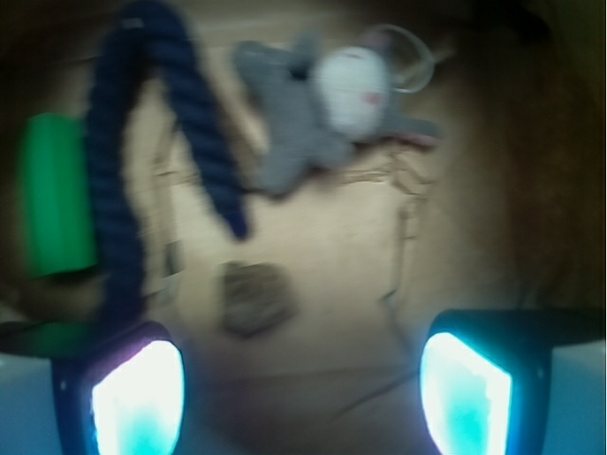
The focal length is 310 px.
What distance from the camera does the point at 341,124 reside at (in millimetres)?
109

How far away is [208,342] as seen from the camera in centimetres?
13.7

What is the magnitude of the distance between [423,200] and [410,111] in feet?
0.14

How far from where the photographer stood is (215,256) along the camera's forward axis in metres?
0.14

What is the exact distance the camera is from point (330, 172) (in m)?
0.14

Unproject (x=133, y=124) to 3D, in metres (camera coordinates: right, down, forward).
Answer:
(-0.070, -0.049, 0.138)

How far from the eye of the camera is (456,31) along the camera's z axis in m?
0.14

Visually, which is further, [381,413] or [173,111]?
[381,413]

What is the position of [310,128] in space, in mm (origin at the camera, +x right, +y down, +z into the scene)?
(8, -38, 115)

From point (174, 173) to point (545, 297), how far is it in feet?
0.57

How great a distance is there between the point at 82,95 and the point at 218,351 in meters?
0.13

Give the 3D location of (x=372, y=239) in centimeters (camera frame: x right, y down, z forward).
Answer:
(3.8, 0.3, 14.1)

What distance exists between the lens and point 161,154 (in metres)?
0.14

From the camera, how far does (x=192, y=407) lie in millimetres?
135

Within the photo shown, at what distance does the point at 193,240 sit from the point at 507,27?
0.552 feet

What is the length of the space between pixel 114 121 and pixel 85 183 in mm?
29

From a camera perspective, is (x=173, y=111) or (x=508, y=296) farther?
(x=508, y=296)

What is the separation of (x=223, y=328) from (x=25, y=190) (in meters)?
0.10

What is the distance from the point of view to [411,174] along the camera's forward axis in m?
0.14

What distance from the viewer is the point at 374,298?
140 millimetres
